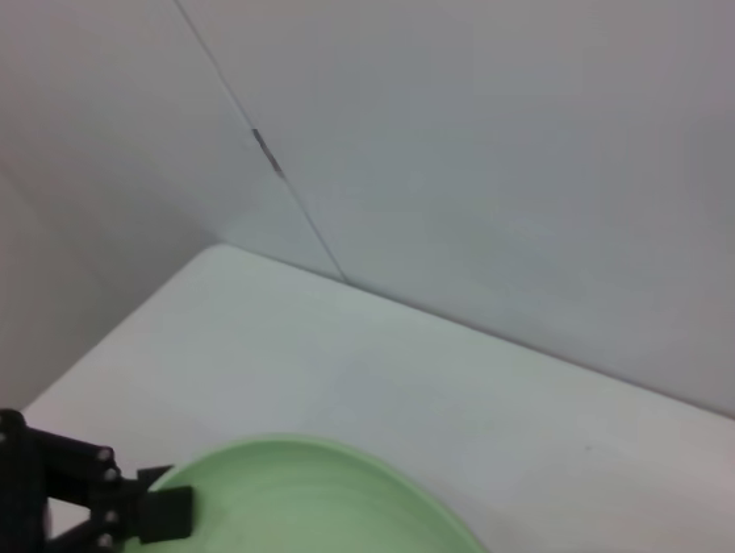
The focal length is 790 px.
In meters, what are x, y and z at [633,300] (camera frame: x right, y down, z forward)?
(0.142, 0.013, 0.423)

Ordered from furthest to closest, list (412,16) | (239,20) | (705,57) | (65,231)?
(65,231), (239,20), (412,16), (705,57)

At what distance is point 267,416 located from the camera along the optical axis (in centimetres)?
60.2

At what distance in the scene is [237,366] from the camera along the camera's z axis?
2.180 ft

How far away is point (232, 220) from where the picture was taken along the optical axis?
2.516 ft

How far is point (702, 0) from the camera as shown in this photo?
0.274 metres

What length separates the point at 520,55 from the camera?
35.1 cm

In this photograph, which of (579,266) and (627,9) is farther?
(579,266)

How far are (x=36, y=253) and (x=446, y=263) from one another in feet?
3.290

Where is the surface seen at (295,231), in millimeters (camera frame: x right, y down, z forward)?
(-62, -39, 681)

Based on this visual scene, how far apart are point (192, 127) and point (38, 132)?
1.380 feet

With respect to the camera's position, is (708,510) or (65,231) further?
(65,231)

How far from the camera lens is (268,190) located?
0.654 m

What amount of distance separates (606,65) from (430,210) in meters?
0.191

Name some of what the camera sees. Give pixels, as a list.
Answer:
- plate [320,526]

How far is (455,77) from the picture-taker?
0.390m

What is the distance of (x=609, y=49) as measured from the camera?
315 mm

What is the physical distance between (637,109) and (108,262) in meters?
1.095
